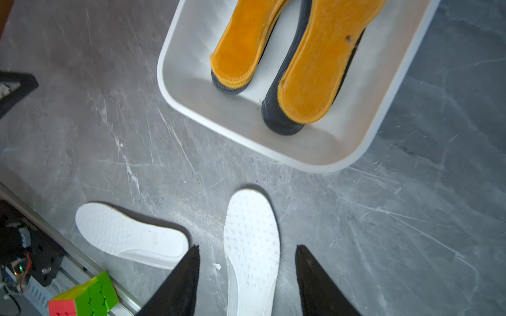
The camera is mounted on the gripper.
Question: Please give the horizontal and the vertical move that line up the jaws with the fuzzy orange insole seen at 236,55.
(a) left 1.7 cm, then up 9.3 cm
(b) left 1.7 cm, then down 9.3 cm
Answer: (a)

Question: Sideways adjustment for the textured white foot-shaped insole seen at 151,245?
(a) left 15.5 cm
(b) right 15.5 cm
Answer: (a)

Question: How far does the TCP still need to travel forward to reach the level of the fuzzy orange insole seen at 236,55?
(a) 31.7 cm
(b) 52.5 cm
(c) 19.1 cm
(d) 87.1 cm
Answer: (c)

Question: Does the TCP fall short of the textured white foot-shaped insole seen at 151,245 after 20 cm along its heading?
(a) No
(b) Yes
Answer: (a)

